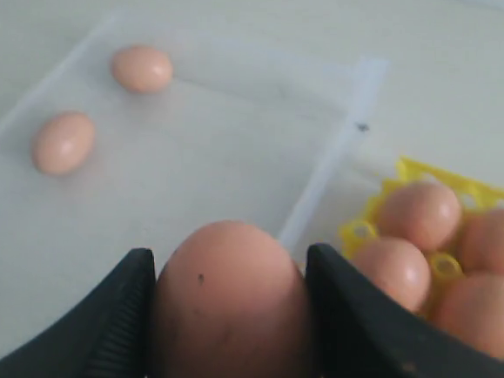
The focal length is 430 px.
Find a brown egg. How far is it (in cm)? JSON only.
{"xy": [63, 143], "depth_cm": 33.1}
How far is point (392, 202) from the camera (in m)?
0.252
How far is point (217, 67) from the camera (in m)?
0.416
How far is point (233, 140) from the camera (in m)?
0.364
